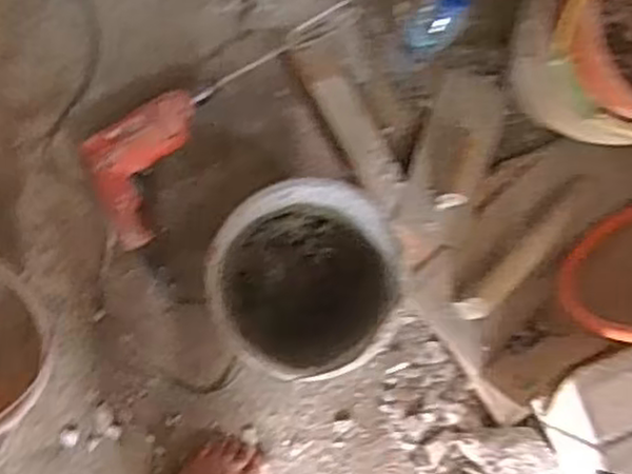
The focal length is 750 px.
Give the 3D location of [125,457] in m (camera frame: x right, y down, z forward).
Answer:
(-0.288, 0.332, 1.073)

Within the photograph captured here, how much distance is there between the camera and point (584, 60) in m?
0.879

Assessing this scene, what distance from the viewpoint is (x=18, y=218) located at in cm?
105.4

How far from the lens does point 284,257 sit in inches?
44.76

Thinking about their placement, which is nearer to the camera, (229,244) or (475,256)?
(229,244)

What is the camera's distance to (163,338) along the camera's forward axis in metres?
1.103

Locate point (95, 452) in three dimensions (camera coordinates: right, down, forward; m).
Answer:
(-0.334, 0.324, 1.070)

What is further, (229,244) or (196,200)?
(196,200)

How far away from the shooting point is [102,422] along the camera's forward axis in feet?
3.507

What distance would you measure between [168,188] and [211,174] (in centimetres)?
7.0

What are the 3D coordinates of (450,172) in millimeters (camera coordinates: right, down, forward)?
(193, -93, 1155)

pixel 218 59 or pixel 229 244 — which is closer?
pixel 229 244

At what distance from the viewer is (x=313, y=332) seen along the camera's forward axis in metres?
1.155

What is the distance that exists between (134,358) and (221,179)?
300 millimetres

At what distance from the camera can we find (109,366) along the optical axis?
107.1 centimetres

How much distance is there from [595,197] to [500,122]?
17.8 cm

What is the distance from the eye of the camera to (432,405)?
1.158 m

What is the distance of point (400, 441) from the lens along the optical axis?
45.41 inches

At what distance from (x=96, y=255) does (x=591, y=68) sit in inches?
26.90

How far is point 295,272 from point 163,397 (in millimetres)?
277

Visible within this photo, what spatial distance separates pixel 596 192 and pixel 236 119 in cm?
54.6
